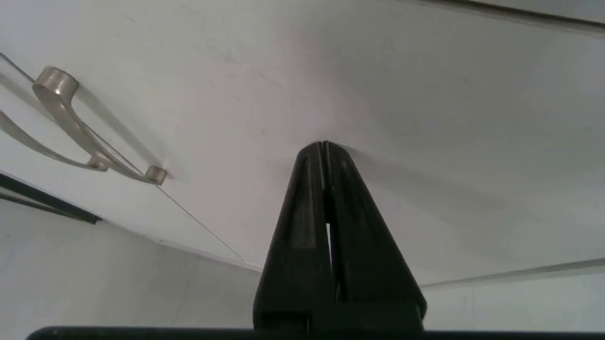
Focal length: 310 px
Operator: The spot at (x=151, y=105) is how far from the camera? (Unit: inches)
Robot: 6.5
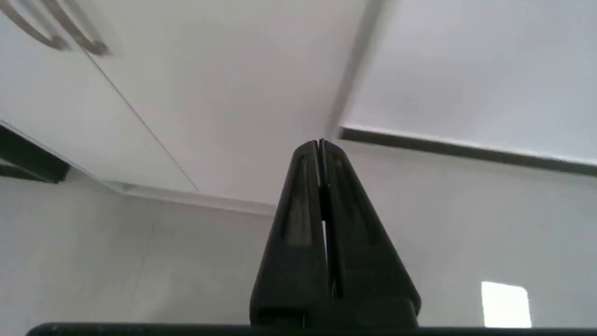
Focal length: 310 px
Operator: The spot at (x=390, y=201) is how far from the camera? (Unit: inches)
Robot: 38.6
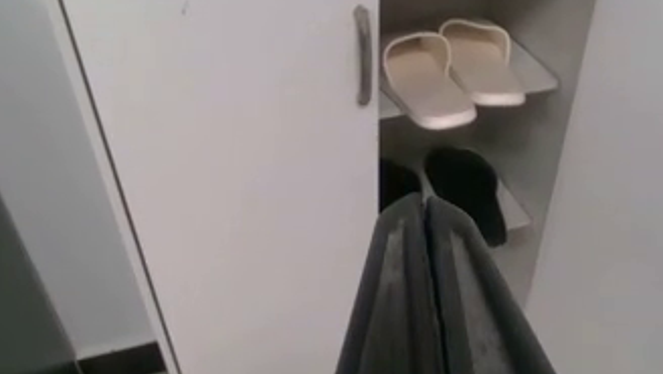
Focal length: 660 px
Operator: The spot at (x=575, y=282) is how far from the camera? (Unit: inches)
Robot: 34.8
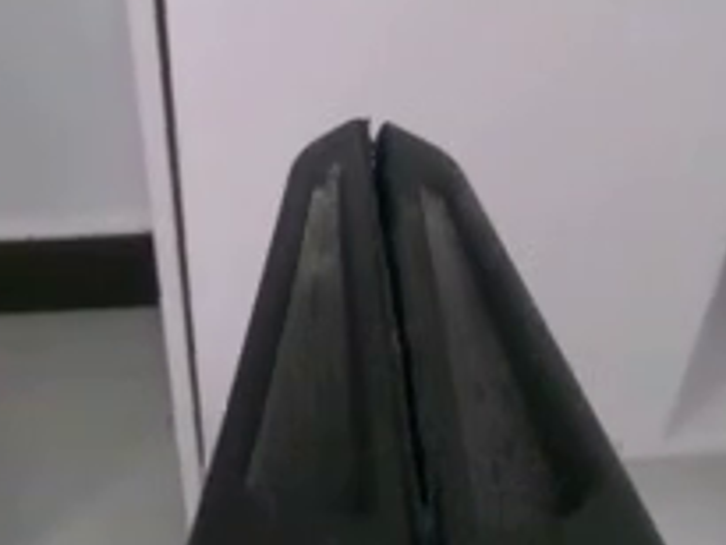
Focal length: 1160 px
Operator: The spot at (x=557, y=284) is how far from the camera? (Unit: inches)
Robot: 23.0
